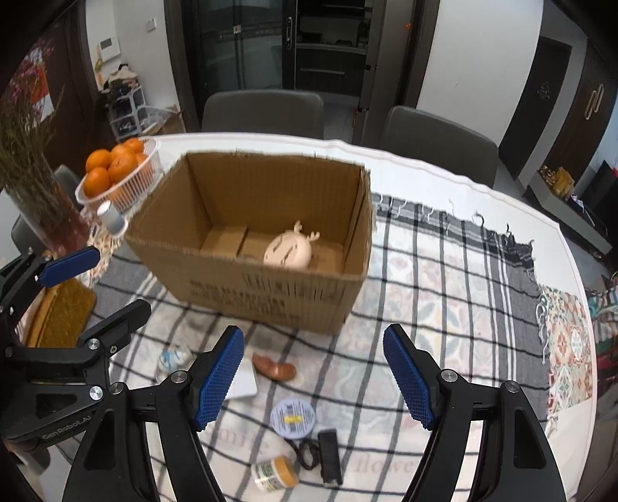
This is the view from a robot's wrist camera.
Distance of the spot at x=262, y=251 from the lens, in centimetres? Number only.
34.3
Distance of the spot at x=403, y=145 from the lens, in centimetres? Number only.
54.2
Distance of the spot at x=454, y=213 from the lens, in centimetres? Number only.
42.6
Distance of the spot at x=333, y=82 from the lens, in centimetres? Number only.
241.7
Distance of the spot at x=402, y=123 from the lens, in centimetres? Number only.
51.4
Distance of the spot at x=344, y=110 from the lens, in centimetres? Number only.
233.4
